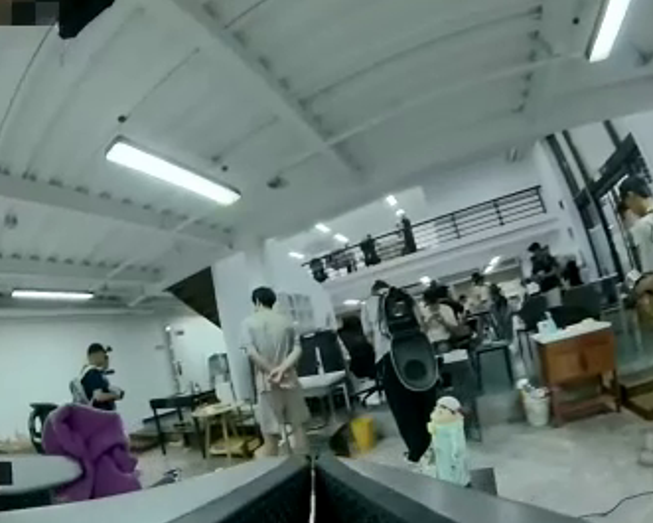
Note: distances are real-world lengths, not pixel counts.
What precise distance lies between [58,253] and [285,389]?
10.874 feet

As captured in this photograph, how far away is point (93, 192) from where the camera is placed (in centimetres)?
229.9

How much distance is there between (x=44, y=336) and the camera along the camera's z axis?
3.49m

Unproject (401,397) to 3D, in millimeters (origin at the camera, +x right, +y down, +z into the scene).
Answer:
(596, 1042, 2131)

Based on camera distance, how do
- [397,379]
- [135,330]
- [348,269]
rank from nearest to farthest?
[397,379], [135,330], [348,269]

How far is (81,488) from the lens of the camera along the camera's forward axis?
0.15m

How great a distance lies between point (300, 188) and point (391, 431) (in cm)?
283.0

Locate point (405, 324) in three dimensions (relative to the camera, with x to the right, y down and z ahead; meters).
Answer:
(0.603, 0.468, 2.195)

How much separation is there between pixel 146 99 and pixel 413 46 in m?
1.77

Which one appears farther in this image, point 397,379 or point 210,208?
point 210,208

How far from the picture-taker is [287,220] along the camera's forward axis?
11.780 feet

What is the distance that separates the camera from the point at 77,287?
357.0 centimetres

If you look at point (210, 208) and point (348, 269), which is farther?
point (348, 269)

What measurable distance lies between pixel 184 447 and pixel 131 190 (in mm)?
3589

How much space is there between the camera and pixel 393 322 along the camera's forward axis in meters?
2.20

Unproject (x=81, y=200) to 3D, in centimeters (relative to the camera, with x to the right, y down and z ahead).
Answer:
(-215.4, -62.2, 220.5)

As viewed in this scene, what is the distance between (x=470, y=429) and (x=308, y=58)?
326.9cm

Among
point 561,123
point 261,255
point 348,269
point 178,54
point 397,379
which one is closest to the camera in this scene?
point 178,54

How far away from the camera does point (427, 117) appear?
8.546 feet

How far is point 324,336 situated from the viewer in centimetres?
362.5

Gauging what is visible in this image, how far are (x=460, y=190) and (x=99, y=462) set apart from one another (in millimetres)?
6660

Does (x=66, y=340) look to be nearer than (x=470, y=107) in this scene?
No

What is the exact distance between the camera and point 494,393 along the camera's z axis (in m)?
2.52
